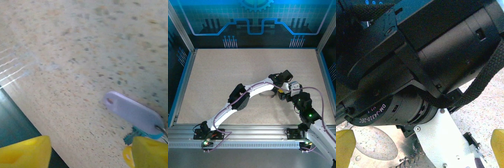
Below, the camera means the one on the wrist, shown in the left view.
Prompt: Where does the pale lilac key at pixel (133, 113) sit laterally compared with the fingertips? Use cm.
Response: 3.1 cm to the right

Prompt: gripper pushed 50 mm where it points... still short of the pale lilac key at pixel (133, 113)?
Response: no

